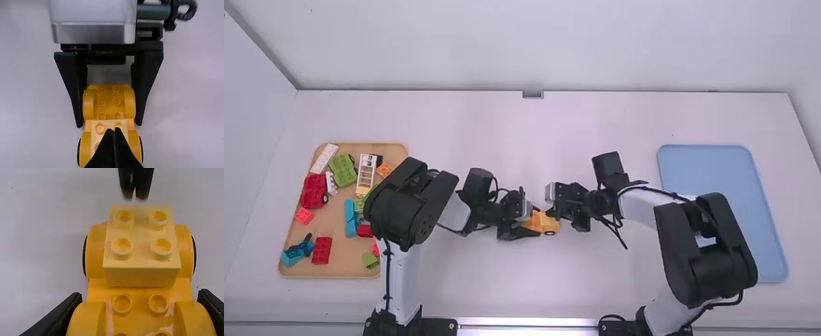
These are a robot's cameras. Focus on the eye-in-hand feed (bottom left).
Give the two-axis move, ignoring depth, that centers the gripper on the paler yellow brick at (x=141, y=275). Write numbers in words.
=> zero centimetres right and two centimetres up
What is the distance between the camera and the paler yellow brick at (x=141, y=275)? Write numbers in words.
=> eight centimetres
